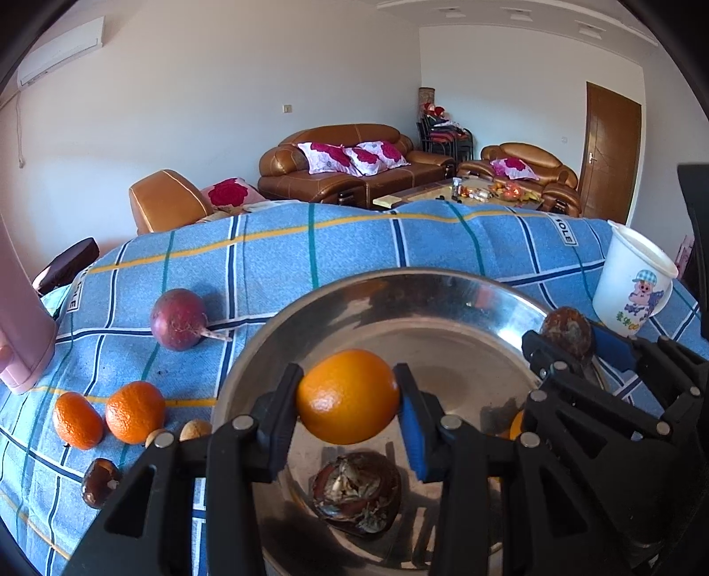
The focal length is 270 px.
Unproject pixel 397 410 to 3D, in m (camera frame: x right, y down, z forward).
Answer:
(0.019, 0.040, 0.096)

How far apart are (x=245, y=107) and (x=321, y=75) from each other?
97.6 cm

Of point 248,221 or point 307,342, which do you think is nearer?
point 307,342

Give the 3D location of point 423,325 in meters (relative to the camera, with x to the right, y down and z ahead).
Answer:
(0.061, 0.018, 0.208)

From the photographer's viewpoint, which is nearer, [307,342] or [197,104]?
[307,342]

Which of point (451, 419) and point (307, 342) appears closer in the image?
point (451, 419)

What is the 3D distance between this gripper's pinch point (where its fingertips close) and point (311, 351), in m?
0.062

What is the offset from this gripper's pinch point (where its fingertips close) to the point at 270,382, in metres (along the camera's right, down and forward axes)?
(-0.047, 0.015, 0.028)

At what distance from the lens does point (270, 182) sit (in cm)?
213.2

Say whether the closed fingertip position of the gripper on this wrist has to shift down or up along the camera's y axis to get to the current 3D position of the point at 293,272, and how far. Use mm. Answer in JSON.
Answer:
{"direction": "up", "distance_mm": 61}

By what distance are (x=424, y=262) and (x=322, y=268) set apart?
0.091 meters

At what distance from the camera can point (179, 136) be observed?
1.591 m

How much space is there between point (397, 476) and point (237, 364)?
0.350 ft

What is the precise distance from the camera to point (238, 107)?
1.811m

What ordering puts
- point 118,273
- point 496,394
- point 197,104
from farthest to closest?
point 197,104 > point 118,273 > point 496,394

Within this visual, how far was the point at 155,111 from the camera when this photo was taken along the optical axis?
4.330ft

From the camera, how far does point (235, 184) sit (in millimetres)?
1640

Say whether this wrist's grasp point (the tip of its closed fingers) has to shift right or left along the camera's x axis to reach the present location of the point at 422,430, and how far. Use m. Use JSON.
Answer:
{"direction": "right", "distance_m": 0.023}

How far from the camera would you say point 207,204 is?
3.266 feet

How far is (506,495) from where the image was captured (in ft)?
0.172

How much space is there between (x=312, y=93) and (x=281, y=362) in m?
3.045

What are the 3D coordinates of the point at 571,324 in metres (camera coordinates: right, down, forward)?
(0.131, 0.012, 0.117)

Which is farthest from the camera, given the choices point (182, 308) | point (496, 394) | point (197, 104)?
point (197, 104)

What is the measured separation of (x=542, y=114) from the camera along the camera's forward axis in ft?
7.320

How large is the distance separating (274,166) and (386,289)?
232.7 cm

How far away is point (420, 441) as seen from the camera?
0.070 m

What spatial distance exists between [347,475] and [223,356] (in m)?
0.143
